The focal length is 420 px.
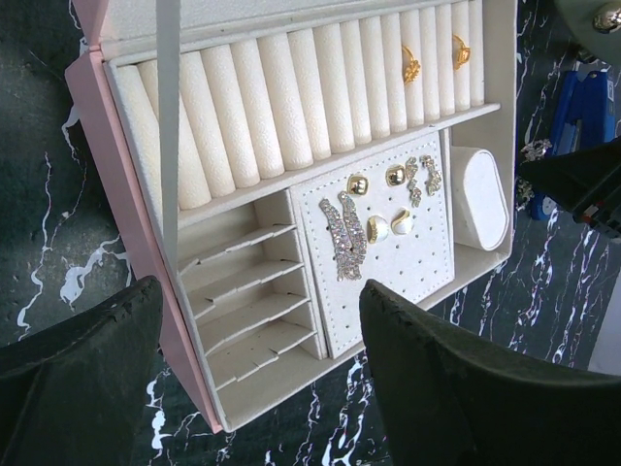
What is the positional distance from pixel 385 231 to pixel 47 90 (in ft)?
0.593

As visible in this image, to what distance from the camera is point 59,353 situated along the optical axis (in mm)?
75

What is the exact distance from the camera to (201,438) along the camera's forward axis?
28.6 centimetres

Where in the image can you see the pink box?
(124, 185)

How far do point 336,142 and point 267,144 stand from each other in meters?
0.040

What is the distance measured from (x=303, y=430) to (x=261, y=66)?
290 millimetres

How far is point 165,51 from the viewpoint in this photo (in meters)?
0.084

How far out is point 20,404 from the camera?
0.059m

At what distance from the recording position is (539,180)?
412 mm

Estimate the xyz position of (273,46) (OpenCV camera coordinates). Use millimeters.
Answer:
(-16, -79, 176)

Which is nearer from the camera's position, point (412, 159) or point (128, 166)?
point (128, 166)

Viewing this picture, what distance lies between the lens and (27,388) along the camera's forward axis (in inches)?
2.39

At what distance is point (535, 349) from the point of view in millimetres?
571

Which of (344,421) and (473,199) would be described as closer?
(473,199)

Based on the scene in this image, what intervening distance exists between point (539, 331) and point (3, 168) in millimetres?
599

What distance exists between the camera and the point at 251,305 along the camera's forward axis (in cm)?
20.1

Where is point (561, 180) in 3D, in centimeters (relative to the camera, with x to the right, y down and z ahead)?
(22.3, -4.7, 39.7)

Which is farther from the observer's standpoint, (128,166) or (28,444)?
(128,166)
